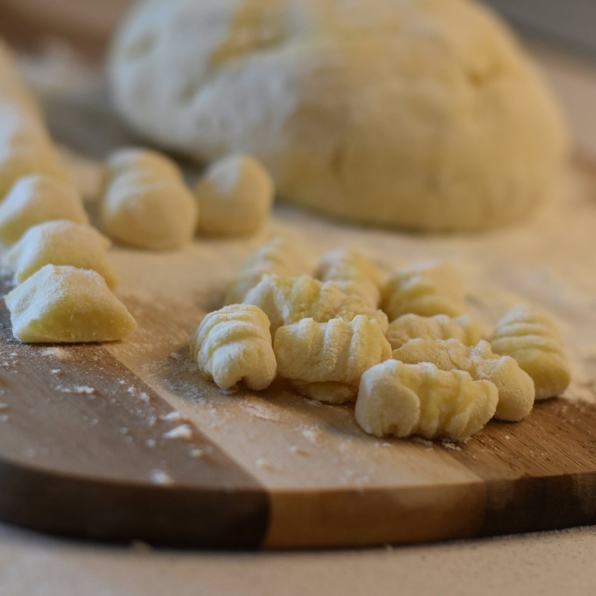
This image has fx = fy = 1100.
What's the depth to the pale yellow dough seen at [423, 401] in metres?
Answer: About 0.23 m from the camera.
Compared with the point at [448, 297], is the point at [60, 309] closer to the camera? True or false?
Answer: True
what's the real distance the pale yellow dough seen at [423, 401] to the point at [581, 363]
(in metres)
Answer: 0.08 m
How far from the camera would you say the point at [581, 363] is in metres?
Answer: 0.29 m or so.
